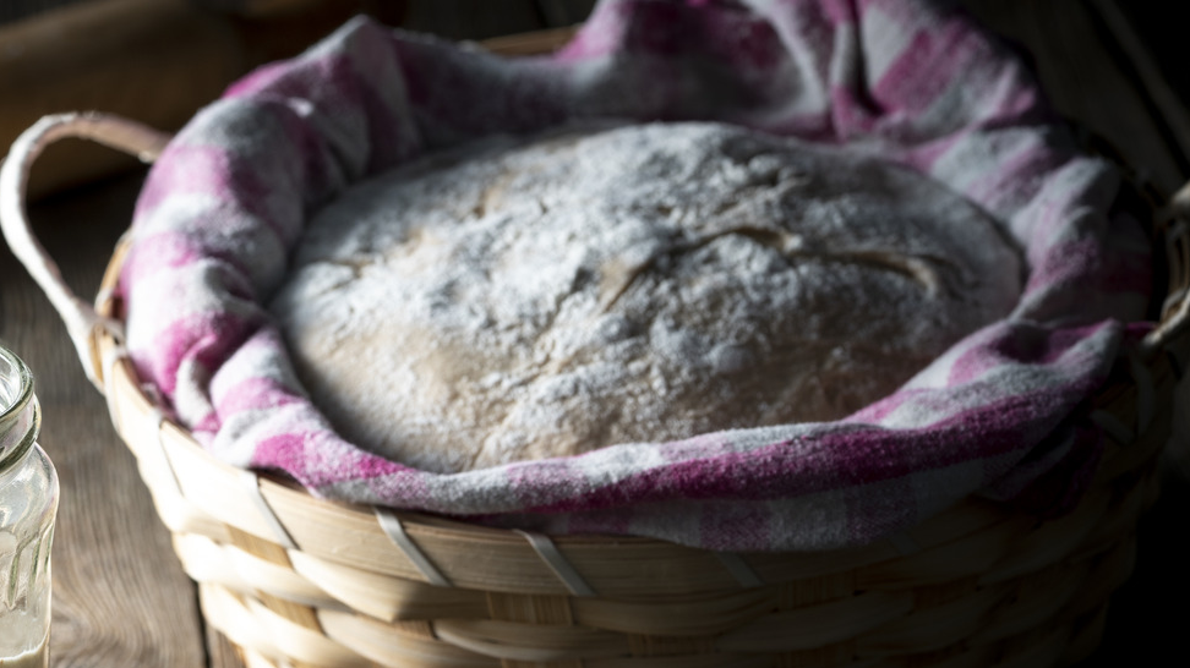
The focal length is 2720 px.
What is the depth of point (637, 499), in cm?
57.8
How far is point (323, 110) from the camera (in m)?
0.746
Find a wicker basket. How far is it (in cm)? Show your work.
Pixel: (645, 614)
Edges: (205, 595), (1115, 585)
Size in the image = sqrt((1115 - 205)**2 + (595 - 585)**2) = 910 px
Actual size ~ 20.9 cm
Depth = focal length * actual size / size in the image = 2720 * 20.9 / 910 = 62.5 cm
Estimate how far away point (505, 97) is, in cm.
78.8
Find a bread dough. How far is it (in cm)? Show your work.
Pixel: (629, 289)
Edges: (277, 318), (1017, 253)
Size in the image = sqrt((1017 - 277)**2 + (318 - 253)**2) = 743 px
Actual size ~ 18.2 cm
Depth = focal length * actual size / size in the image = 2720 * 18.2 / 743 = 66.6 cm
